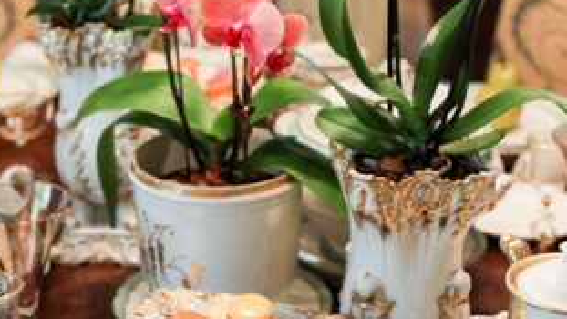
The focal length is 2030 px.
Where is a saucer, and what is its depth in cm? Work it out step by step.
Position in the image: (294, 294)
Edge pixels: (113, 298), (330, 292)
Span in the image = sqrt((330 - 113)^2 + (298 - 292)^2) = 217 px
Actual span ≈ 21.1 cm
Distance = focal length * actual span / span in the image = 2030 * 21.1 / 217 = 197.4 cm
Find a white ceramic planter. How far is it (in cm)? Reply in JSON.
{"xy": [407, 299], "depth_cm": 172.2}
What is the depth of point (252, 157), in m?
1.904
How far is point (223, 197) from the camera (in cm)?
181.8
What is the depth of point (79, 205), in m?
2.137
